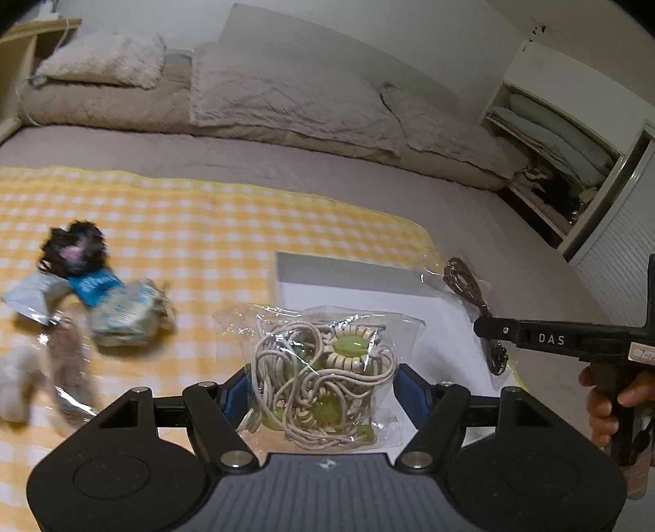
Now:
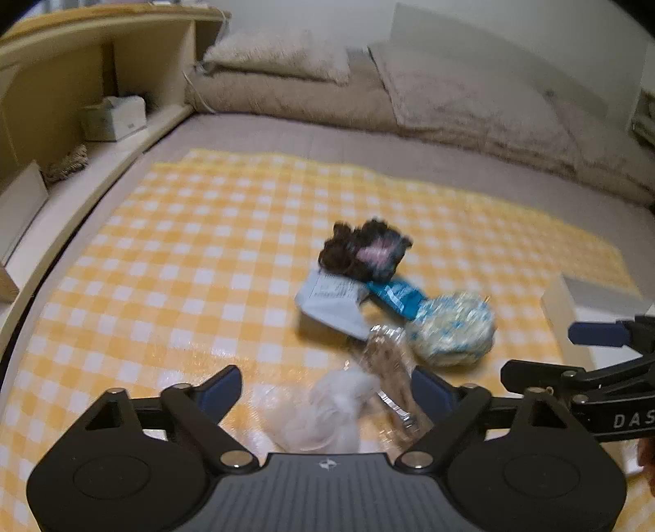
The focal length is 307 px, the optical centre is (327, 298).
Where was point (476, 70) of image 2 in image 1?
[297, 64]
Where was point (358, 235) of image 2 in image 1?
[63, 236]
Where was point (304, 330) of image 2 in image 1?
[18, 319]
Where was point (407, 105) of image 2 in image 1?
[203, 103]
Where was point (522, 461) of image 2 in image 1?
on the gripper
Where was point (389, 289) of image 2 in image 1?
[84, 282]
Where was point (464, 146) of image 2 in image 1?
[260, 139]
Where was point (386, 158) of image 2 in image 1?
[161, 158]
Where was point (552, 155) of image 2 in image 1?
[366, 142]
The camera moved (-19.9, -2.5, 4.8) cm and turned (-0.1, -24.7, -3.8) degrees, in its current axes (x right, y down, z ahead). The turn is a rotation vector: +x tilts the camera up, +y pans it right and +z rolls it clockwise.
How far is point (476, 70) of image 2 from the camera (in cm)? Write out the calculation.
In image 1: (297, 64)
Lens distortion: too large to triangulate
Depth by eye ≈ 70.6 cm
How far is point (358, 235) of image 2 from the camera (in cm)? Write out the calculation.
In image 1: (63, 236)
Lens distortion: too large to triangulate
Depth by eye ≈ 30.7 cm
